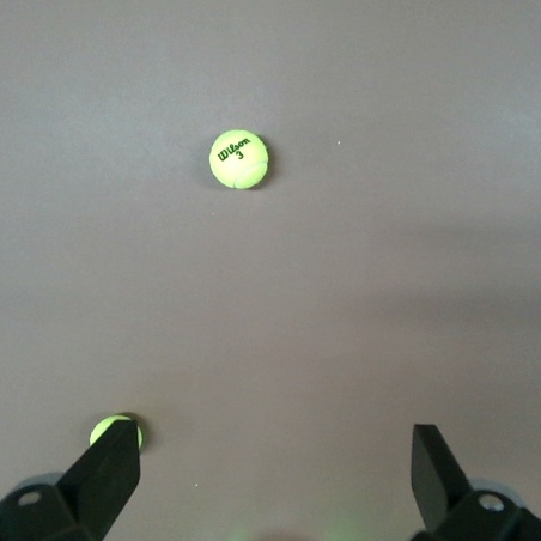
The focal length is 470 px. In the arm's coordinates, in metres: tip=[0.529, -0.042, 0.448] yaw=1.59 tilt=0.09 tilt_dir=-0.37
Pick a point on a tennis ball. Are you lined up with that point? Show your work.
Tennis ball: pixel (238, 156)
Where the gripper would land: (309, 261)
Offset right in the image ≈ -0.078 m
Offset up in the image ≈ 0.134 m
Image right, in the arm's axes = (cos(yaw), sin(yaw)) = (cos(1.59), sin(1.59)) = (-0.019, 1.000)
Image up, in the arm's axes = (-sin(yaw), cos(yaw)) = (-1.000, -0.019)
Move = offset right × image right + offset up × image up = -0.078 × (-0.019, 1.000) + 0.134 × (-1.000, -0.019) = (-0.133, -0.081) m
Target = tip + move = (0.529, -0.042) + (-0.133, -0.081) = (0.396, -0.123) m
Distance to move = √((-0.133)² + (-0.081)²) = 0.156 m
Lined up (within 0.02 m)? 0.156 ≥ 0.02, so no
